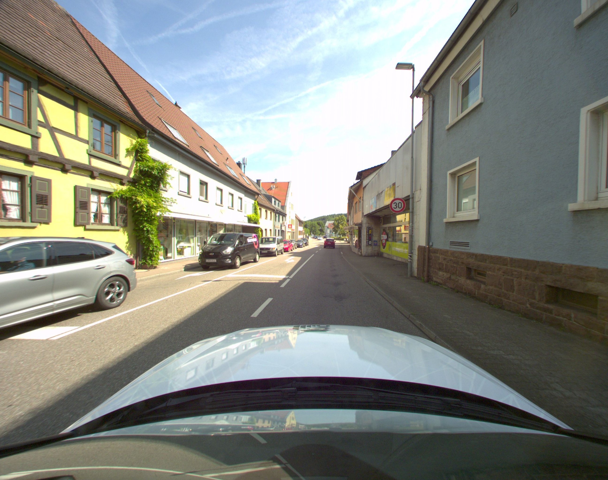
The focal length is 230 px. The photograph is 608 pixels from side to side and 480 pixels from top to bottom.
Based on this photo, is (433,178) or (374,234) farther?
(374,234)

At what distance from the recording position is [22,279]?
11.8 ft

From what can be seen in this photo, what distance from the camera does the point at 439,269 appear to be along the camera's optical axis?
286 inches

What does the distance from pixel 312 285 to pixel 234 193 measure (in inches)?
651

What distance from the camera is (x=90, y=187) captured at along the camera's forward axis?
28.2ft

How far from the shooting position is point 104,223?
30.6 feet

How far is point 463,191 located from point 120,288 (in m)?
9.32

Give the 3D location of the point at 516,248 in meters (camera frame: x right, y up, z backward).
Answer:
(4.12, -0.20, -4.50)

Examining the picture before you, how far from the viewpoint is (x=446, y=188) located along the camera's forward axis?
706cm

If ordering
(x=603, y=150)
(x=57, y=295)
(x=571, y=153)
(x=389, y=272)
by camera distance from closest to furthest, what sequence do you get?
(x=603, y=150) → (x=571, y=153) → (x=57, y=295) → (x=389, y=272)

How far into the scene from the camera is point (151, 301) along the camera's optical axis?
19.1 feet

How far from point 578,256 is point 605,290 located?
0.55 m

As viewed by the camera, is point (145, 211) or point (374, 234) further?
point (374, 234)

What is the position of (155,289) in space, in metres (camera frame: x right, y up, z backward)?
(-4.86, -1.60, -7.23)

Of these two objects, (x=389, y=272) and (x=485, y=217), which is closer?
(x=485, y=217)

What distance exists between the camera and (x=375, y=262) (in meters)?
14.7

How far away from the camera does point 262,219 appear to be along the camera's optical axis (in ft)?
92.8

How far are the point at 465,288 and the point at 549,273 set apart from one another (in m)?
2.24

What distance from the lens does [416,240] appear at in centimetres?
902

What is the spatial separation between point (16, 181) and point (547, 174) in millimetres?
13057

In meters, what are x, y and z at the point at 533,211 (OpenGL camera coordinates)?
(4.10, 0.48, -4.14)

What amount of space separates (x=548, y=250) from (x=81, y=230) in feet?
43.1

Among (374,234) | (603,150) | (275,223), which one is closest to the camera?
(603,150)
